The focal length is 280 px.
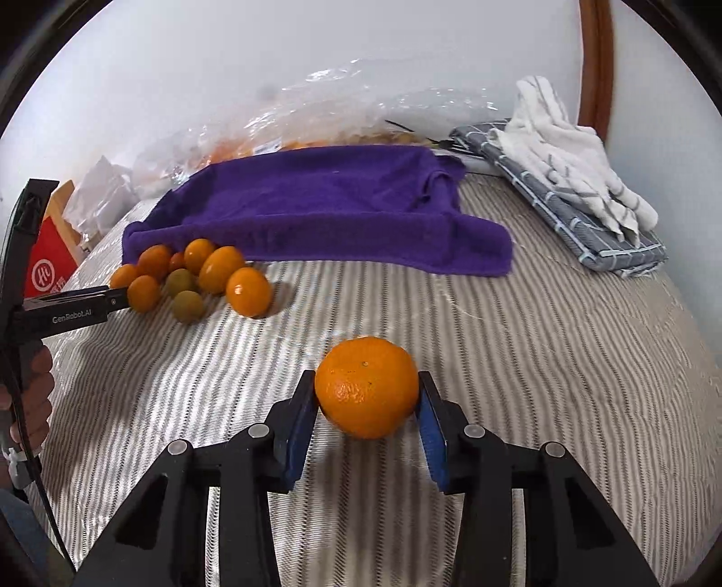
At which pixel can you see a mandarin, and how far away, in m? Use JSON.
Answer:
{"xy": [367, 387], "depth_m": 0.098}

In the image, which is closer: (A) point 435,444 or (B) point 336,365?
(A) point 435,444

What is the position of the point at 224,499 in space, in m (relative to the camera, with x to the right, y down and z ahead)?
(-0.033, 0.045, 0.048)

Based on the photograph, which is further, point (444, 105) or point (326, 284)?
point (444, 105)

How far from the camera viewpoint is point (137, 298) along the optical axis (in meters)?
0.175

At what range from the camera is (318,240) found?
0.207 m

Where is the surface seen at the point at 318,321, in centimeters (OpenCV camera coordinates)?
(-3.0, 0.9, 17.5)

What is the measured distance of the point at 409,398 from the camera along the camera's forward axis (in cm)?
10.2

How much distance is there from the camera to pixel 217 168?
0.348 meters

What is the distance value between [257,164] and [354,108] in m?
0.181

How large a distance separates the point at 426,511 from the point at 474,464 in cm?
5.5

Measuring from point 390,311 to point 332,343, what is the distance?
4.3cm

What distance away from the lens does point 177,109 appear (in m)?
0.393

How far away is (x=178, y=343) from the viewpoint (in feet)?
0.544

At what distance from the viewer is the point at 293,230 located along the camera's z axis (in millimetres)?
204

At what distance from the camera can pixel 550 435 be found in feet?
0.367

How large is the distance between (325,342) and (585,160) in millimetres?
330

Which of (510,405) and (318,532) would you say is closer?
(318,532)
